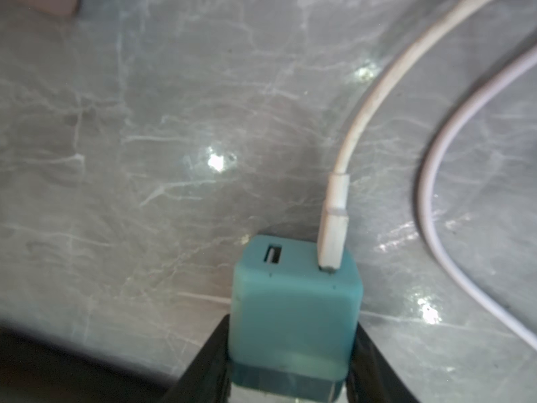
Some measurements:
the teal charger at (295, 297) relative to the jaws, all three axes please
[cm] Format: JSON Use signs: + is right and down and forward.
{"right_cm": 0.2, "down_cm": -3.4, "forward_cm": -1.5}

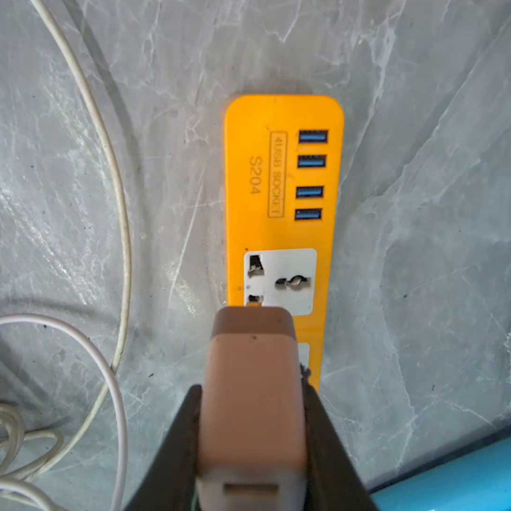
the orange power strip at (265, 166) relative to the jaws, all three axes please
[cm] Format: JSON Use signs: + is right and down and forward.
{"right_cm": 0.4, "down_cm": -4.9, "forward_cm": 6.3}

